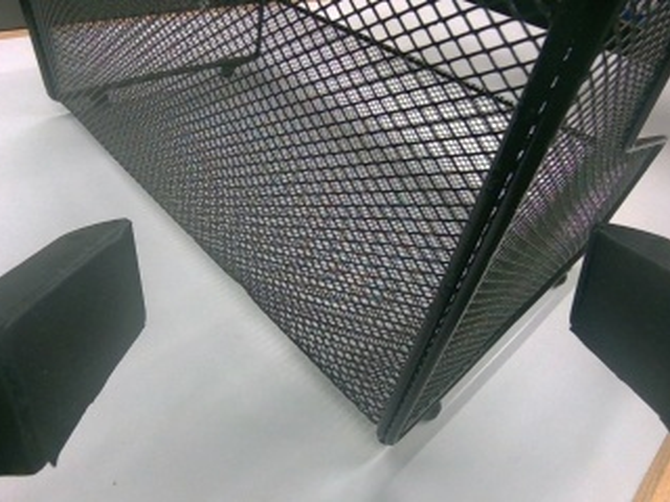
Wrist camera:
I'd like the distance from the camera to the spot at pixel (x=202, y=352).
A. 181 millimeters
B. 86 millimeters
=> A. 181 millimeters
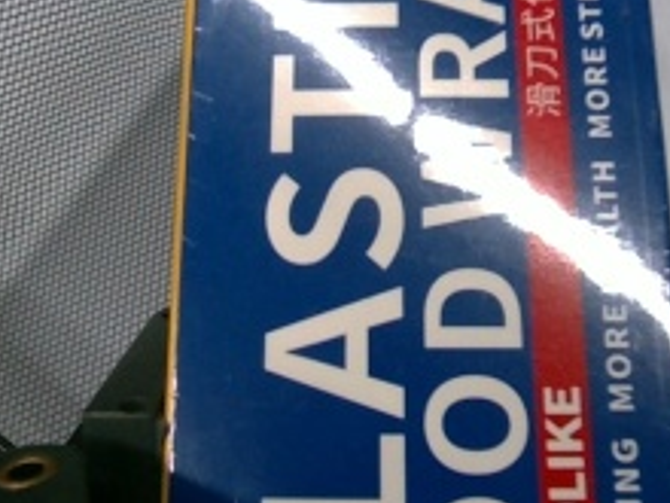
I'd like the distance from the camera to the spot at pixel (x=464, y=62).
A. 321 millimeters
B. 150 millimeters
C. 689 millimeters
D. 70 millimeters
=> D. 70 millimeters
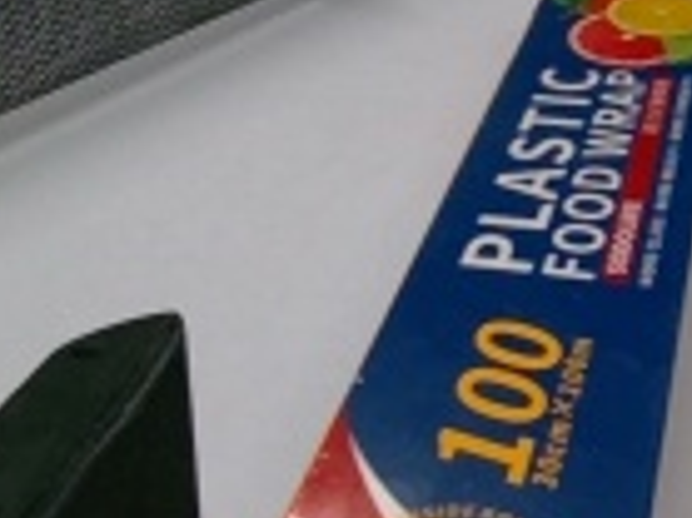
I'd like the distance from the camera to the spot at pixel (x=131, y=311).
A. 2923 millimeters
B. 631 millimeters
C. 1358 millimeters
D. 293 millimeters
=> D. 293 millimeters
